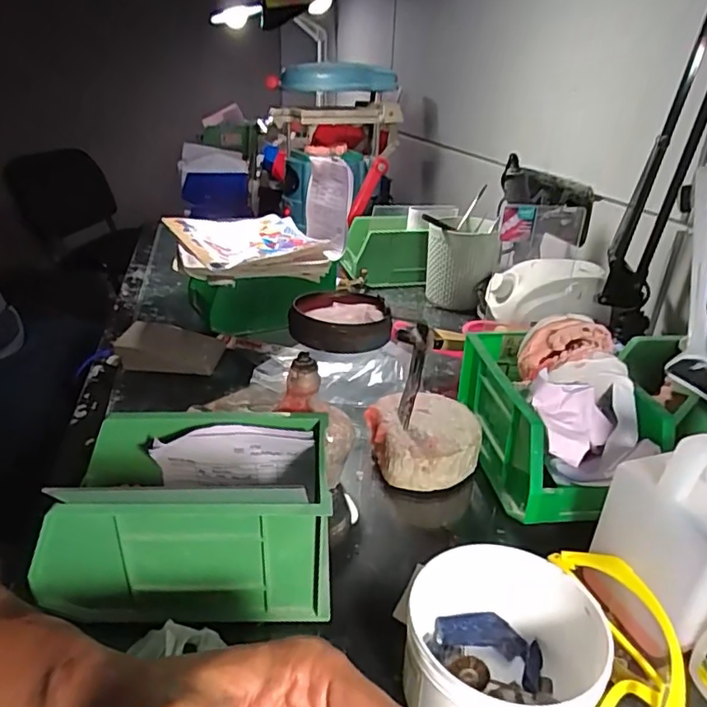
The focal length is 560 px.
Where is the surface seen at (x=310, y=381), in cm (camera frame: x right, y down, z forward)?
(-3.1, 2.0, 40.1)

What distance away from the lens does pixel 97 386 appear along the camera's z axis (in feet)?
1.86

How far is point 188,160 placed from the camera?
1.45 m

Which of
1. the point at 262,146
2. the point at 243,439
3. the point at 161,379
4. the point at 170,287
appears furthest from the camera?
the point at 262,146

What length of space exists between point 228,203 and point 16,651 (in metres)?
1.33

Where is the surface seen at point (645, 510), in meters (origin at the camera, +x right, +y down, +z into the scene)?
(0.160, 0.087, 0.311)

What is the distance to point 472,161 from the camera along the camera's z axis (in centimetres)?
117.6

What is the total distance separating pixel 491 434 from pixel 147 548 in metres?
0.28

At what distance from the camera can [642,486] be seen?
315 millimetres

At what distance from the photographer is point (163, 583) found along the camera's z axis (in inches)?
12.26

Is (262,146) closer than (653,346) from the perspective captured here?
No

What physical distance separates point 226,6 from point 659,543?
6.628ft

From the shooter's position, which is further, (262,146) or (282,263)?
(262,146)

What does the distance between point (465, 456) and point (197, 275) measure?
0.34 meters

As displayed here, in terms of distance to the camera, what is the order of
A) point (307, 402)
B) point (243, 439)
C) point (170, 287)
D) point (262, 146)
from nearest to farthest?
point (243, 439) < point (307, 402) < point (170, 287) < point (262, 146)

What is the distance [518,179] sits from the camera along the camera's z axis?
74.4cm

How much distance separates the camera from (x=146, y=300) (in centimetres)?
79.0

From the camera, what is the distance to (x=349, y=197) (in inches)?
26.96

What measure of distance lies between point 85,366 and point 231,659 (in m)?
0.51

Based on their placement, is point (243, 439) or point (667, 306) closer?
point (243, 439)

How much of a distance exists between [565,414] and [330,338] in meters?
0.16

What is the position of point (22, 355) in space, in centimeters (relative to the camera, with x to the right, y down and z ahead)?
(-59.2, 0.5, 98.2)

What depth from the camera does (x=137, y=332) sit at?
605 millimetres
